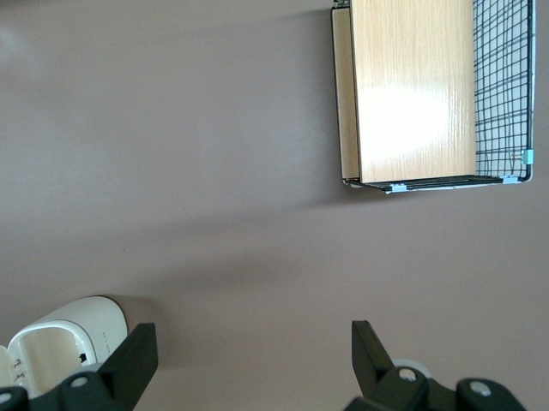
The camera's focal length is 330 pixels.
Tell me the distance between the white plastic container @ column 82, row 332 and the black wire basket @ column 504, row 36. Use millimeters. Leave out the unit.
693
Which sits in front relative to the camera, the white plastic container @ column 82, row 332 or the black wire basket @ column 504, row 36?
black wire basket
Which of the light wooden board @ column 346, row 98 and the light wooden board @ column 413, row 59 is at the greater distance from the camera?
light wooden board @ column 346, row 98
